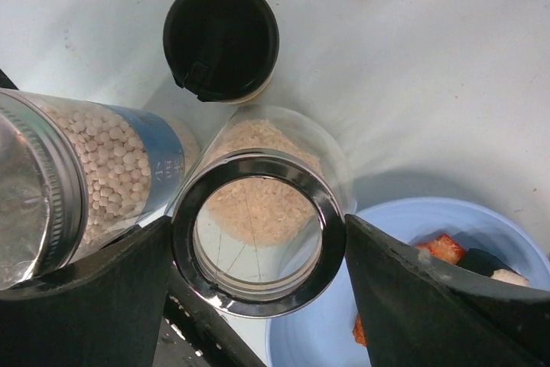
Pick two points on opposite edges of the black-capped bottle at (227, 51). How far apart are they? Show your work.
Real size ≈ 4.0 cm
Opposite edges: (164, 51), (278, 51)
Apparent size = 278 − 164 = 114 px
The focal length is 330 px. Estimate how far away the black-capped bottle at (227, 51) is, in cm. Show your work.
Distance = focal length × real size ÷ apparent size = 330 × 4.0 ÷ 114 = 11.6 cm
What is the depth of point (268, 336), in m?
0.22
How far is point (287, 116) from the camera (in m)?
0.22
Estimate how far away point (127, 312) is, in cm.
9.4
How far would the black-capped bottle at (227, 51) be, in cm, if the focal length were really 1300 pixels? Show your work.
Distance = focal length × real size ÷ apparent size = 1300 × 4.0 ÷ 114 = 45.6 cm
